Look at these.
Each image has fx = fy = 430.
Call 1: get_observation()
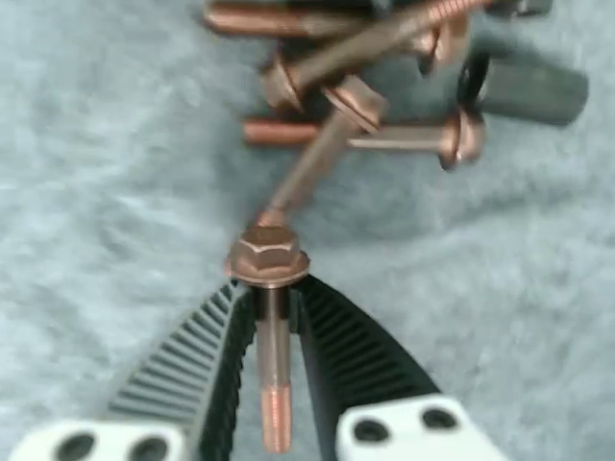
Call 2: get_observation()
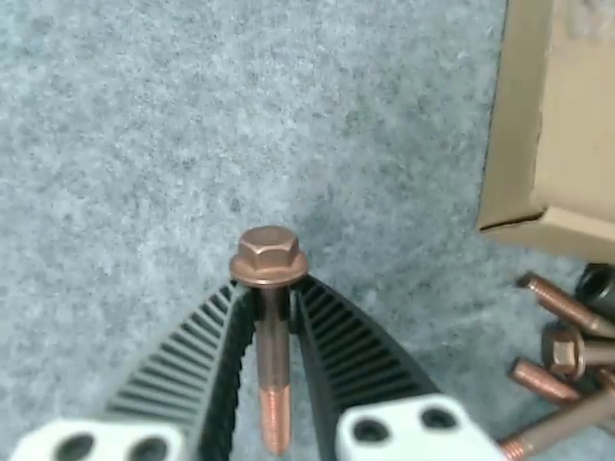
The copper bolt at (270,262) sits 10.7 cm from the camera.
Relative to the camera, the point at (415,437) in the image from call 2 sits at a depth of 7.2 cm.
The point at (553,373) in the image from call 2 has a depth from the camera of 16.1 cm.
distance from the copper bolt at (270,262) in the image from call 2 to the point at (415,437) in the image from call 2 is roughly 5.1 cm
